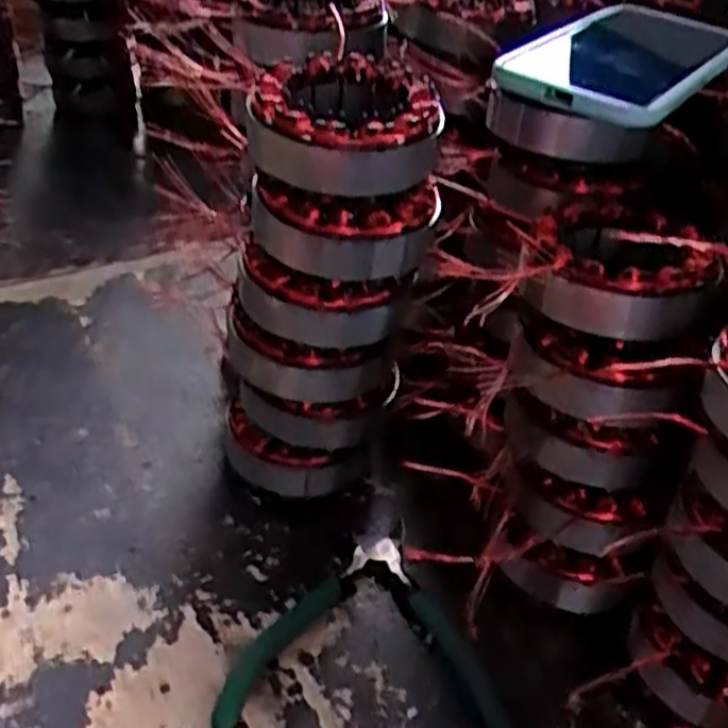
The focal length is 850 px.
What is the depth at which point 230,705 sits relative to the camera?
376 mm

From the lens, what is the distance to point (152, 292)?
62.4 centimetres

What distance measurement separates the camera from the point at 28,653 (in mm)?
393

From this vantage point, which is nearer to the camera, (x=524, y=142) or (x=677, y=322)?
(x=677, y=322)

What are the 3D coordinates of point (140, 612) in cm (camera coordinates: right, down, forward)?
(-10.9, 12.1, 41.7)

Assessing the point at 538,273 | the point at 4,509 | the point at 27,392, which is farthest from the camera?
the point at 27,392

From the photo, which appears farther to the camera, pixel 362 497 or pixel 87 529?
pixel 362 497

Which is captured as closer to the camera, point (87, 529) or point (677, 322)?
point (677, 322)

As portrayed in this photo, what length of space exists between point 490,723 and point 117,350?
1.158 feet

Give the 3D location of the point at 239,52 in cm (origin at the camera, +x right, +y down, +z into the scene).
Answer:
(-6.8, -17.1, 46.6)

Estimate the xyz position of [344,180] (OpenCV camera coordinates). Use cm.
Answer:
(-0.8, -8.0, 37.1)

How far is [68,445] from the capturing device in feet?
1.670

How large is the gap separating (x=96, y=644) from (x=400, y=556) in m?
0.157

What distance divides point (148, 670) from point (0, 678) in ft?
0.208

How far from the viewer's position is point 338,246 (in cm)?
37.7

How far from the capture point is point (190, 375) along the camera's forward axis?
57.5cm

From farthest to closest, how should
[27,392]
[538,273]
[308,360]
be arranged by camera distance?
1. [27,392]
2. [308,360]
3. [538,273]

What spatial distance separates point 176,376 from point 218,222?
112 mm

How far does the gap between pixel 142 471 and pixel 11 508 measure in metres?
0.073

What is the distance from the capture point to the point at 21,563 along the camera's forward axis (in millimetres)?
436

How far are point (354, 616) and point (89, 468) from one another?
0.181 m

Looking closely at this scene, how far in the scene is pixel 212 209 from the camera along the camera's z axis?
0.518 m

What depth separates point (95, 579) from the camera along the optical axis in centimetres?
43.1
